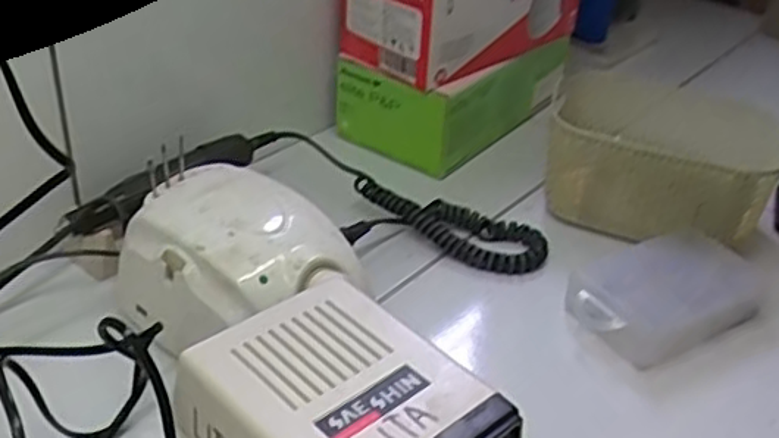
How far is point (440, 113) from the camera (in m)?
0.730
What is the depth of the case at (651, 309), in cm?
55.3
